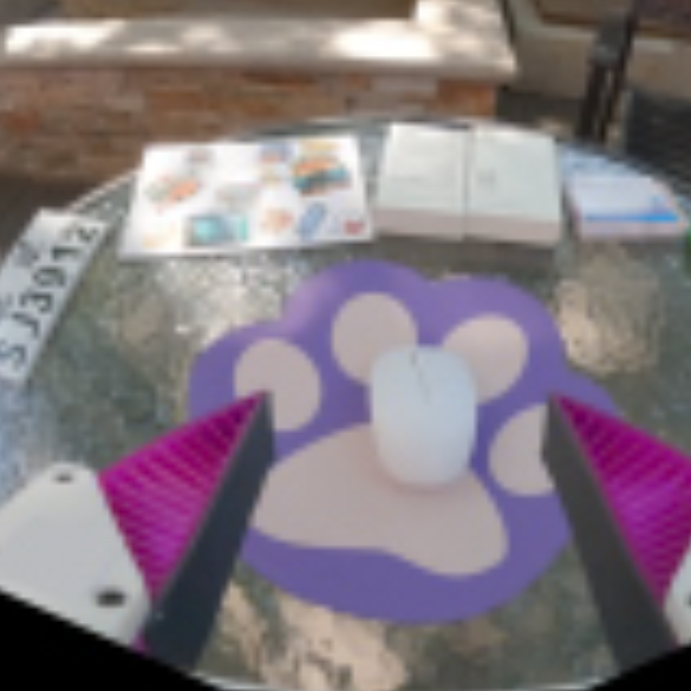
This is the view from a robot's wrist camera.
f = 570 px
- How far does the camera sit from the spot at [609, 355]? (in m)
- 0.374 m.
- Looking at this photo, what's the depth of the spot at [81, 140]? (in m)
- 1.529 m.
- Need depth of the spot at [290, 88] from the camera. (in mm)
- 1288 mm.
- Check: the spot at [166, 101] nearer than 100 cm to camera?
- No.
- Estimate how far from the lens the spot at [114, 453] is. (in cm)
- 34.4 cm.
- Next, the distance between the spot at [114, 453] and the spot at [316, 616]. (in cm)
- 16.0 cm.
